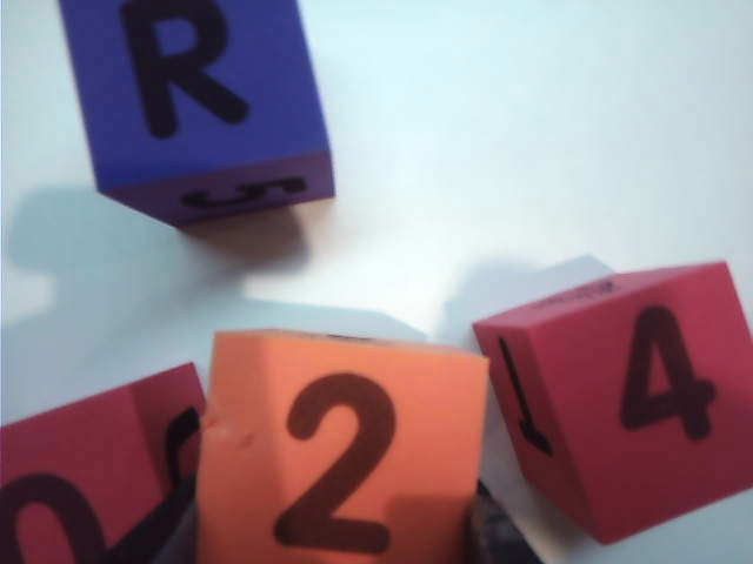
Q1. Left or right of the claw is the red cube at <624, 373>?
A1. Right for the red cube at <624, 373>.

Q2. How much up-down offset separates the purple block at <200, 99> from the TCP's approach line in the tool frame?
A2. 5.8 centimetres up relative to the gripper axis.

Q3. How far above or below the gripper's pointing line is the red cube at <624, 373> in the wrist camera image?
A3. Roughly 0.4 centimetres up.

